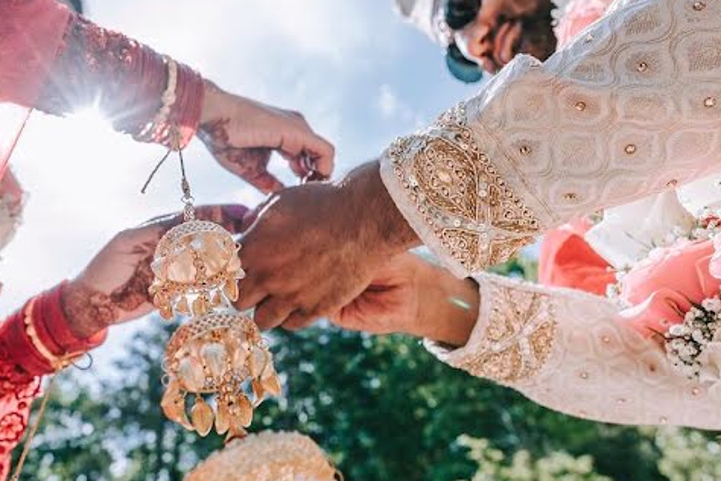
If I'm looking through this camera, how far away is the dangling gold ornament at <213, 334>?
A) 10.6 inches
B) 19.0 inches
B
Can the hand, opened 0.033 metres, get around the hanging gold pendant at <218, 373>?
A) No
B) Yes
A
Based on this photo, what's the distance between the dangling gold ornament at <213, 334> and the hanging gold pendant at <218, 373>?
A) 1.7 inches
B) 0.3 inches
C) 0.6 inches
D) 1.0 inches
D
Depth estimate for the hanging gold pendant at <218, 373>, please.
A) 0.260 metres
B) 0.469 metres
B
